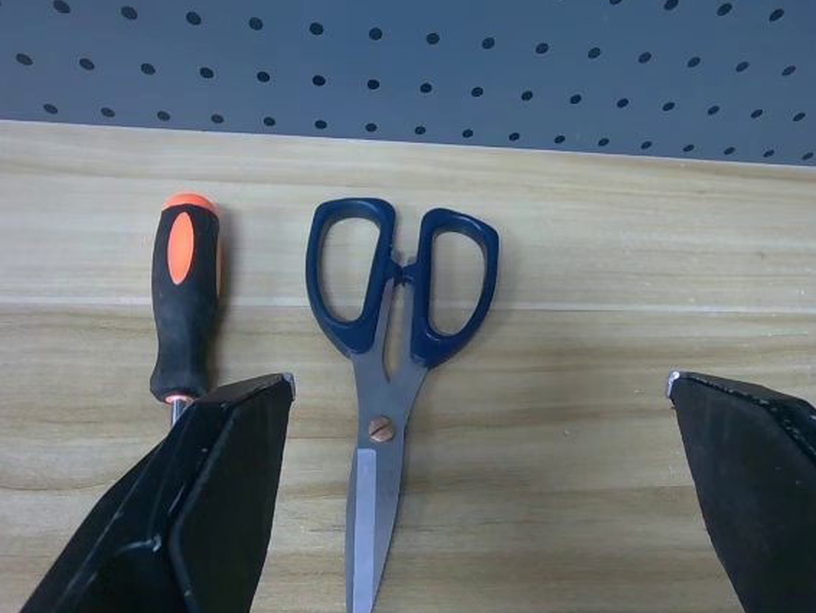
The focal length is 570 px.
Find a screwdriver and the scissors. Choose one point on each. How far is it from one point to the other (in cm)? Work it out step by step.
Screwdriver: pixel (186, 247), depth ~ 21.0 cm
Scissors: pixel (385, 398), depth ~ 21.0 cm
Gap in the image plane ~ 9.3 cm
Depth gap = 21.0 - 21.0 = 0.0 cm
Total distance = sqrt(gap in the image plane**2 + depth gap**2) = sqrt(9.3**2 + 0.0**2) = 9.3 cm
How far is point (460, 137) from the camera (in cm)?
28.2
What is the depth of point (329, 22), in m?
0.229
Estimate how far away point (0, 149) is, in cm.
24.6
